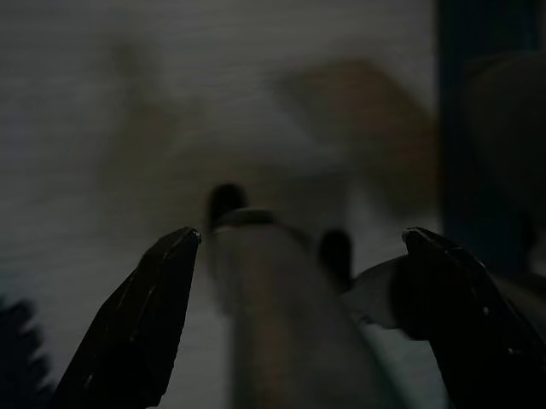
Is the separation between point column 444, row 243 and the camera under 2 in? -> no
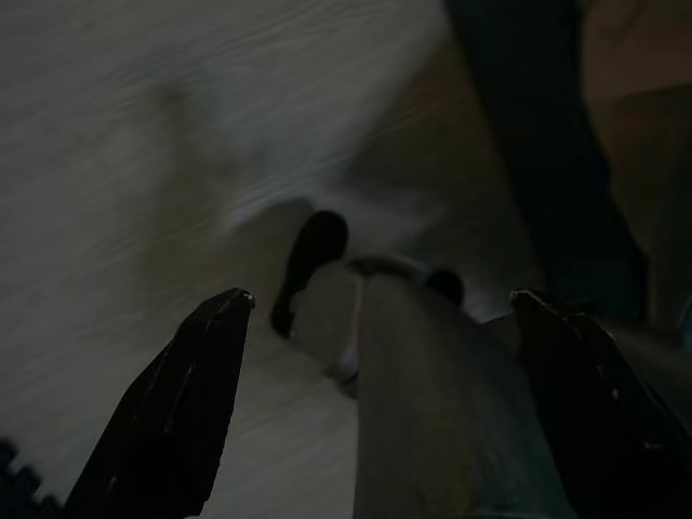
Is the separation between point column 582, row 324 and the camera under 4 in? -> yes
